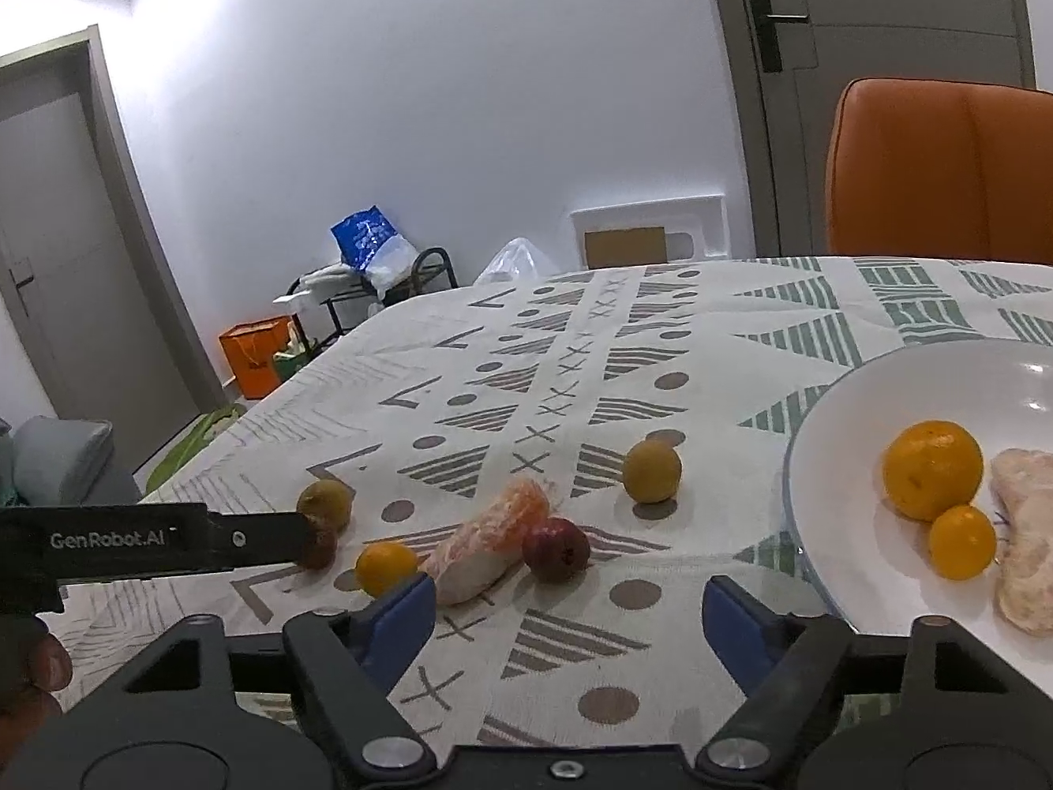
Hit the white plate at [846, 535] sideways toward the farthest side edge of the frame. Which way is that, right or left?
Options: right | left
left
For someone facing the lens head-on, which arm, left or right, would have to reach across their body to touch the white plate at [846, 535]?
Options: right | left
right
